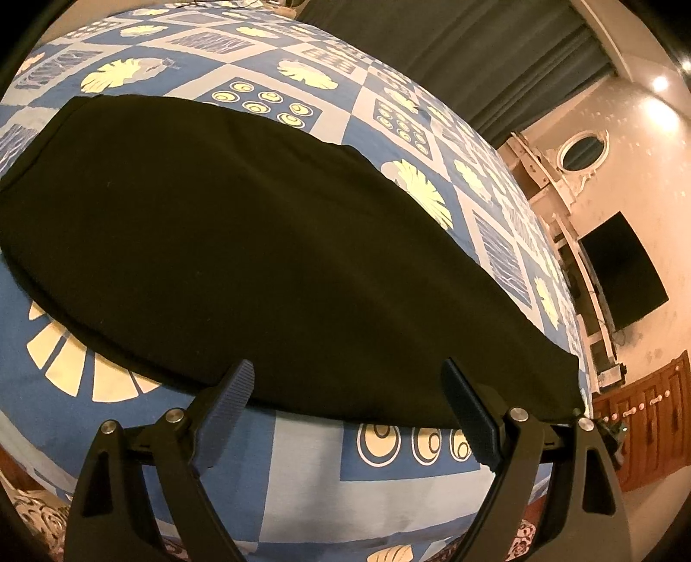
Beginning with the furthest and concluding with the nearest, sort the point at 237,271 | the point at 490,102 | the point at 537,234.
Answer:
the point at 490,102, the point at 537,234, the point at 237,271

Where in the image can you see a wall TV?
(622, 268)

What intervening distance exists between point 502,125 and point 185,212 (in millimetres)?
3543

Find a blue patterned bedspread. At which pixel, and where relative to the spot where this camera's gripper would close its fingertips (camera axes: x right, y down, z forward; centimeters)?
(302, 467), offset (-2.3, 5.8, -1.5)

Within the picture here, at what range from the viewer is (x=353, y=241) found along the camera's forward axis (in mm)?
188

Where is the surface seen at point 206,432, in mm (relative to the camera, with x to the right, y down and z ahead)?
(-42, 42, 63)

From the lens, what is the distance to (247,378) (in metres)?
0.098

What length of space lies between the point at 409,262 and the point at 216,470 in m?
0.199

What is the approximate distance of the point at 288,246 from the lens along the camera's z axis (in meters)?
0.149

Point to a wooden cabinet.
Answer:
(639, 415)

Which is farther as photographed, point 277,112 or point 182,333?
point 277,112

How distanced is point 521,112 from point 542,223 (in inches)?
63.49

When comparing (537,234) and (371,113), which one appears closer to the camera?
(371,113)

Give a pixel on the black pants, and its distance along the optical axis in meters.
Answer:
[242,242], 0.135 meters

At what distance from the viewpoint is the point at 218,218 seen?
13.2 centimetres

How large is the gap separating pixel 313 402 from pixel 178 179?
15.0cm

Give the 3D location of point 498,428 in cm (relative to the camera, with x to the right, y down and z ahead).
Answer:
(4.6, 4.2, 6.3)

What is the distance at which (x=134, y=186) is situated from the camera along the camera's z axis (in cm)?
10.9

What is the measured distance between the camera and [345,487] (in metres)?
0.120

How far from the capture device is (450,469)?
16.0cm

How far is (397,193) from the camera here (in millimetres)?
243
